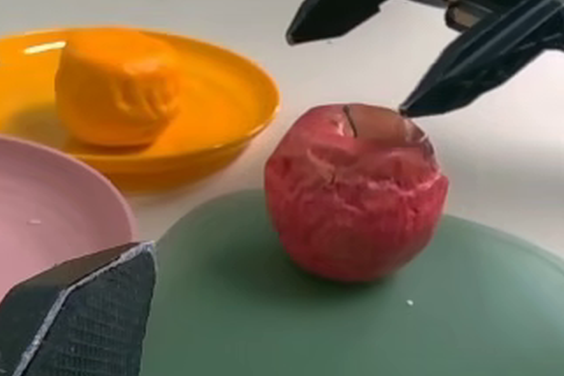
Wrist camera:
Looking at a see-through print of this image from behind, is the pink-red apple at column 357, row 187 to the right or left of the orange round toy at column 118, row 72?
Options: right | left
left
Which of the orange round toy at column 118, row 72 or the pink-red apple at column 357, row 187 would a wiper moving downward from the image's top border reach sooner?
Options: the orange round toy | the pink-red apple
the orange round toy
To crop this photo so the pink-red apple at column 357, row 187 stays in but the orange round toy at column 118, row 72 is cut off, which side should I trim from, left or right?
Options: right | left
left
